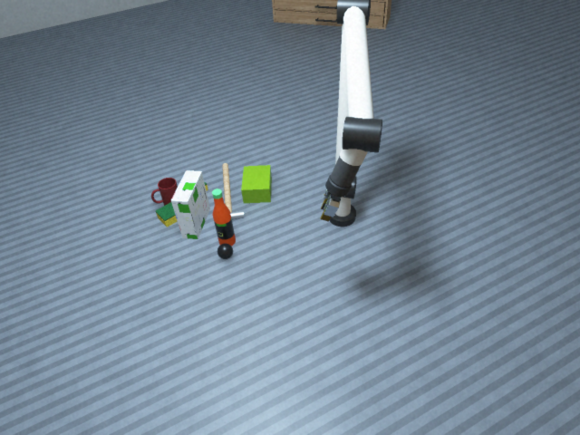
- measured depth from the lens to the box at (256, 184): 1.76 m.
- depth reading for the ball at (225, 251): 1.55 m.
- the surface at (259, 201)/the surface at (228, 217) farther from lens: The surface at (259, 201).
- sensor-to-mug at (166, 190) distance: 1.73 m.
